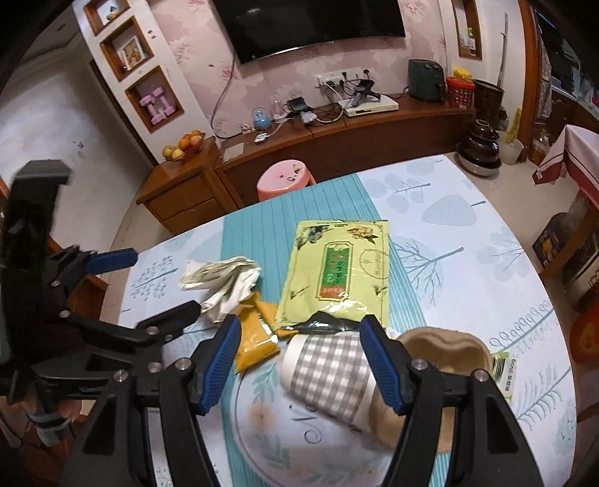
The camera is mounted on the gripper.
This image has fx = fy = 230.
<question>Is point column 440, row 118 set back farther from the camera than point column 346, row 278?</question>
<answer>yes</answer>
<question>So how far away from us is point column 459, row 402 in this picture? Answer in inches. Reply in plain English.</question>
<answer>2.4 inches.</answer>
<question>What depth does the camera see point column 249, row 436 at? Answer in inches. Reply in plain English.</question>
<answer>Maybe 7.0 inches.</answer>
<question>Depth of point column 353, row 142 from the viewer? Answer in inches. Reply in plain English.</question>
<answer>I'd estimate 45.7 inches.</answer>
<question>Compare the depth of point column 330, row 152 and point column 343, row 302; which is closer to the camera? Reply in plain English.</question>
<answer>Point column 343, row 302 is the nearer one.</answer>
